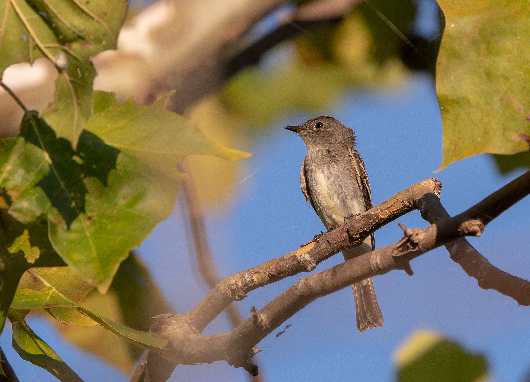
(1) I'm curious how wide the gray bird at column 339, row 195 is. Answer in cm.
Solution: 4.1 cm
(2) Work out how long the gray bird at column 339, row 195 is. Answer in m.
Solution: 0.138 m
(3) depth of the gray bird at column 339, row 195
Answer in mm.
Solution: 440 mm
